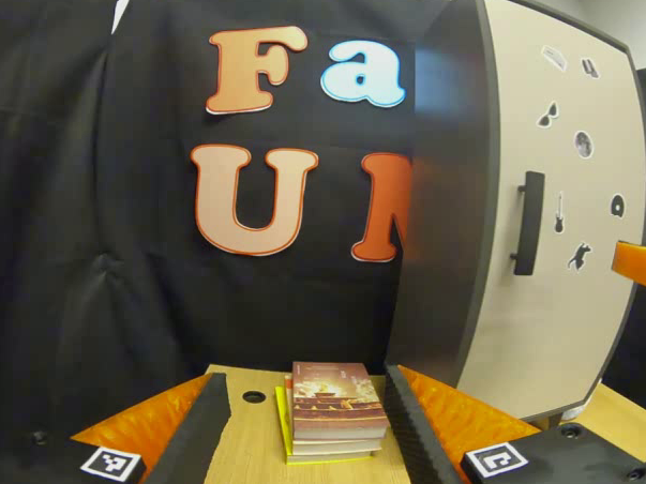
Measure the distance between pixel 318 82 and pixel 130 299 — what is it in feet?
2.849

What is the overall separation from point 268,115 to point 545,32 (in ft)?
2.305

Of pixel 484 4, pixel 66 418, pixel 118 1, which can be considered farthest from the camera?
pixel 118 1

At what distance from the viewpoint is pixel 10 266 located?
20.09 inches

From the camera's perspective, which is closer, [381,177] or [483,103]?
[483,103]

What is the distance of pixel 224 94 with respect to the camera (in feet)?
2.705

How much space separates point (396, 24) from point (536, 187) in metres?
0.824

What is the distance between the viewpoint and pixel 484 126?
0.405 meters

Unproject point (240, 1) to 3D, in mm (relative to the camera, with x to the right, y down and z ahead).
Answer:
(-243, -844, 790)

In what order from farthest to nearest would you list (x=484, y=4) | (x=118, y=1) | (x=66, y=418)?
(x=118, y=1)
(x=66, y=418)
(x=484, y=4)

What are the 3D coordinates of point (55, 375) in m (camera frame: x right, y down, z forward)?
(-0.660, 0.399, 0.602)

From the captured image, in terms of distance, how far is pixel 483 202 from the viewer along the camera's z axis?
417 millimetres

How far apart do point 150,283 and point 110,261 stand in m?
0.136

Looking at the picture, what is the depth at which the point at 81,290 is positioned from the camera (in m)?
0.728

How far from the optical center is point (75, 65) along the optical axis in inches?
24.36

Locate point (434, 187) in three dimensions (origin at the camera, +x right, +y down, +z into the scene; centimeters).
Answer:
(20.5, -10.9, 59.6)

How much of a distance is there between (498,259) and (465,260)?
5.6cm

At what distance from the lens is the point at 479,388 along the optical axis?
45.1 cm

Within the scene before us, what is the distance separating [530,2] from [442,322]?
634 mm

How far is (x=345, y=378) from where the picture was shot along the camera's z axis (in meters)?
0.697

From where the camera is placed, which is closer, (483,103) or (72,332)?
(483,103)

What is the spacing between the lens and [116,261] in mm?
823

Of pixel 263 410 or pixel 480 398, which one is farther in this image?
pixel 263 410
